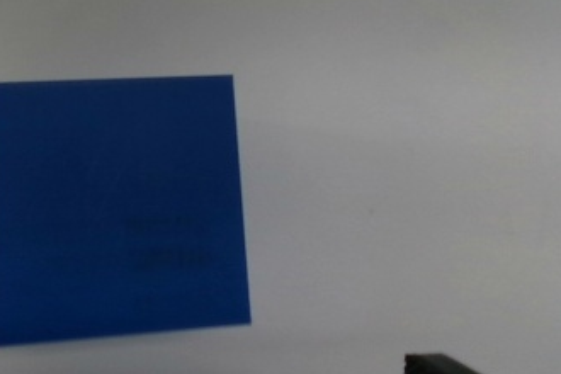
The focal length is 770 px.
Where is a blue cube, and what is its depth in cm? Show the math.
Pixel: (116, 209)
Opposite edges: (111, 80), (120, 335)
Apparent size = √((120 − 111)² + (335 − 80)²) = 255 px
Actual size ≈ 4.9 cm
Depth = focal length × actual size / apparent size = 770 × 4.9 / 255 = 14.8 cm
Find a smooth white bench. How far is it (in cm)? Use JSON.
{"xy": [478, 12], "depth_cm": 19.8}
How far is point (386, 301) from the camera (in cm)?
19.4
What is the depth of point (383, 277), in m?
0.194
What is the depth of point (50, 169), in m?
0.148
